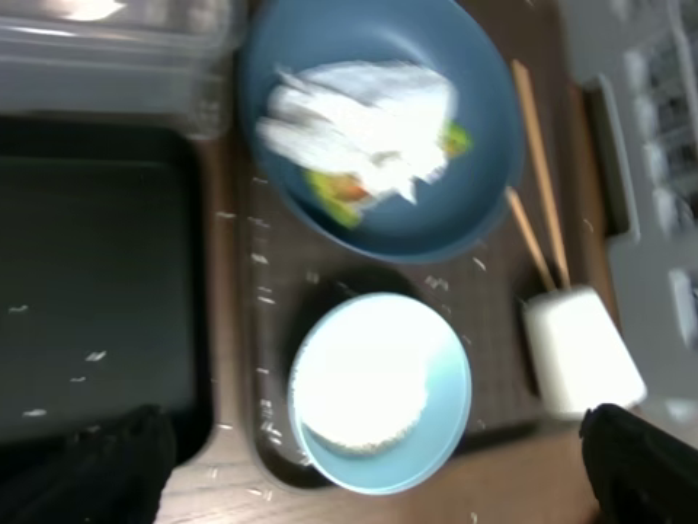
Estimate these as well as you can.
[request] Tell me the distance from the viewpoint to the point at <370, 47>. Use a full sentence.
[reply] The point at <370, 47> lies at roughly 13.8 inches from the camera.
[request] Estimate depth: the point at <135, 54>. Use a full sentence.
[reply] The point at <135, 54> appears at a camera distance of 8.6 inches.
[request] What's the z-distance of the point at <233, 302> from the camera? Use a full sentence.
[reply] The range from the camera to the point at <233, 302> is 12.1 inches.
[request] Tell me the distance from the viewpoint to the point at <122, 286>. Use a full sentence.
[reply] Seen from the camera, the point at <122, 286> lies at a depth of 11.3 inches.
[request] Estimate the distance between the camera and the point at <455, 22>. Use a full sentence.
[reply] The point at <455, 22> appears at a camera distance of 13.4 inches.
